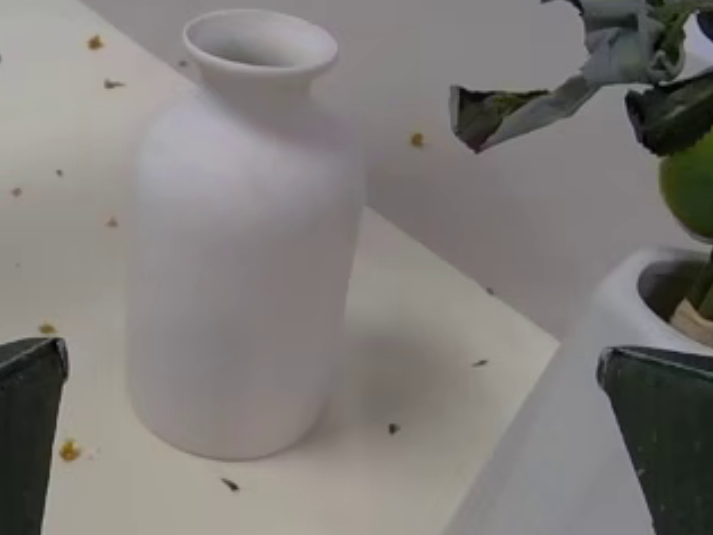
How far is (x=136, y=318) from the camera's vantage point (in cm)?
29.7

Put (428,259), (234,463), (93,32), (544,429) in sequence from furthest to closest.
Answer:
(93,32) → (428,259) → (234,463) → (544,429)

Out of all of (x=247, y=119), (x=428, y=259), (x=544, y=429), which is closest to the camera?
(x=544, y=429)

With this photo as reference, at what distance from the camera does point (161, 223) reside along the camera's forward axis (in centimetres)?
26.8

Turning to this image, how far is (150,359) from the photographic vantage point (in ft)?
0.976

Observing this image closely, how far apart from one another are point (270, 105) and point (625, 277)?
0.377 ft

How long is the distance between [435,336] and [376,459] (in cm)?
8.0

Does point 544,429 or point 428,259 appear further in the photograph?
point 428,259

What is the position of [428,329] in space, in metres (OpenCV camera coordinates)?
(0.031, 0.027, 0.396)

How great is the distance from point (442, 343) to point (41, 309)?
0.557ft

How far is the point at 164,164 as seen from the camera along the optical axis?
26.4cm

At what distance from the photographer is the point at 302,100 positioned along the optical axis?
0.258 m

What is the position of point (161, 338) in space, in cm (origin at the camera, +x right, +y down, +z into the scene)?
(-6.4, 2.3, 28.9)

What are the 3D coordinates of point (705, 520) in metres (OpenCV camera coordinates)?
(0.033, 0.024, 0.088)

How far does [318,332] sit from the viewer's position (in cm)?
29.3

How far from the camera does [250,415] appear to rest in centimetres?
29.9

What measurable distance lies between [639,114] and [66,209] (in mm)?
322

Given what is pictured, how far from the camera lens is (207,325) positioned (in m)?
0.277

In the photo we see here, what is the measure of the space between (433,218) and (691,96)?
1.049 ft

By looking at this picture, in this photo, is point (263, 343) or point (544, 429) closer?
point (544, 429)

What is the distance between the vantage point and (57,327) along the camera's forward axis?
351 millimetres

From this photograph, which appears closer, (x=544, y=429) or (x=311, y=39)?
(x=544, y=429)

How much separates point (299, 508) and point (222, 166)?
12.3 centimetres
